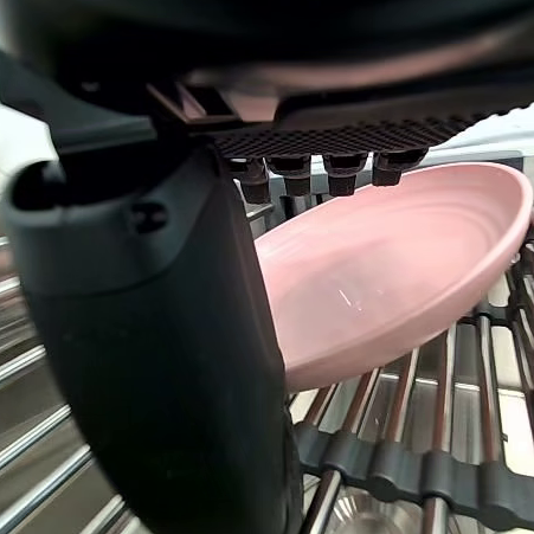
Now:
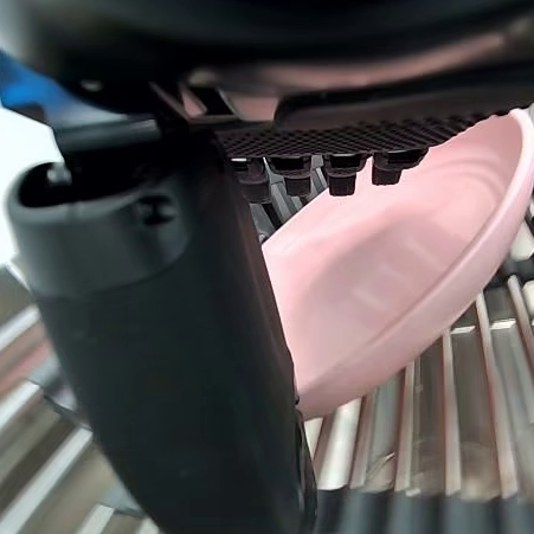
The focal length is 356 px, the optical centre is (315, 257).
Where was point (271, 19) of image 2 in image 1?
on the gripper
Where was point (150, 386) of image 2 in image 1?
on the gripper
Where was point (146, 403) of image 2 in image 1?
on the gripper
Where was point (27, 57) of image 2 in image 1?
on the gripper
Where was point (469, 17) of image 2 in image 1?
on the gripper
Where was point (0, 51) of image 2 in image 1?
on the gripper
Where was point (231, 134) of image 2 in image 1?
on the gripper
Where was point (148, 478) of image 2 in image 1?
on the gripper
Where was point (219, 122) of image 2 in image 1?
on the gripper
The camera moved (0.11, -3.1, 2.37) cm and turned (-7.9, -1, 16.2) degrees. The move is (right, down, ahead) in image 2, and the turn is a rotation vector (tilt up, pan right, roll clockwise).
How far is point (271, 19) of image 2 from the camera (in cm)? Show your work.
Same point in image 1: it moves with the camera, so can't triangulate
Depth by eye ≈ 4.0 cm
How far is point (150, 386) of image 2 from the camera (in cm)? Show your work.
Same point in image 1: it moves with the camera, so can't triangulate
Depth by eye ≈ 5.3 cm
